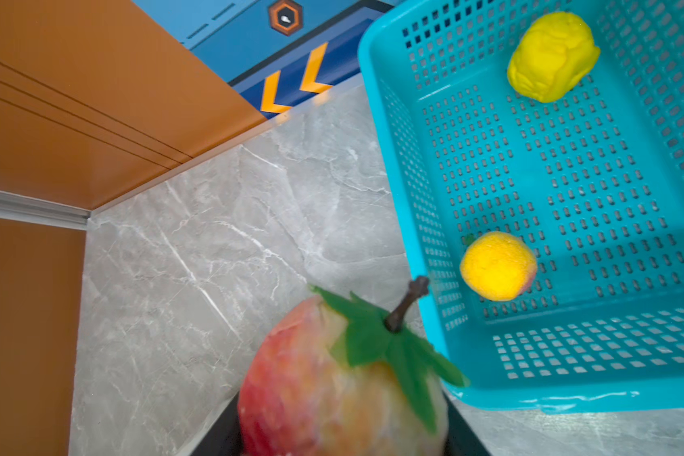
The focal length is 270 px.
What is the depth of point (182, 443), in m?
0.45
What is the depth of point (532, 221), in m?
0.29
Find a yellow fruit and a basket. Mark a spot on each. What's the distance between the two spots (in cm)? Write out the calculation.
Yellow fruit: at (557, 53), depth ≈ 25.2 cm
Basket: at (603, 174), depth ≈ 26.9 cm
Offset across the image ≈ 11.7 cm
Depth offset = 26.9 - 25.2 = 1.7 cm
Distance = √(offset across the image² + depth offset²) = √(11.7² + 1.7²) = 11.8 cm
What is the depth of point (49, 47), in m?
0.34
